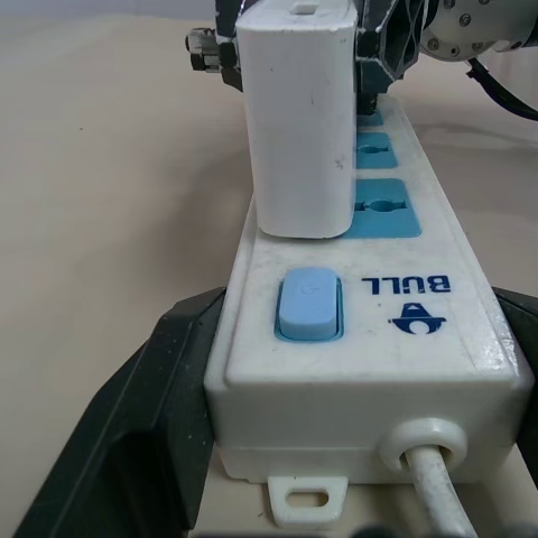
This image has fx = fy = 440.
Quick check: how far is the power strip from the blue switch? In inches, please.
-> 0.5 inches
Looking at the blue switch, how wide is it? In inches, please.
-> 0.5 inches
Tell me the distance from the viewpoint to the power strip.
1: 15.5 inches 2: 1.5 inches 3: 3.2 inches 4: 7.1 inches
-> 3
